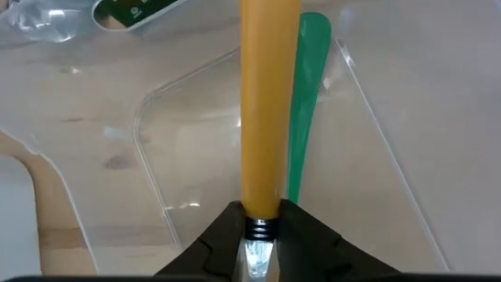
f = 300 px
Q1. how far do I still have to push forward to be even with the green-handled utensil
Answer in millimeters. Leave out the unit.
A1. 64

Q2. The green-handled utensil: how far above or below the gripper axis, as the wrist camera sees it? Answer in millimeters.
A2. 65 up

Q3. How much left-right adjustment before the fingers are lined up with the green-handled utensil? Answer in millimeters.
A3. 31 right

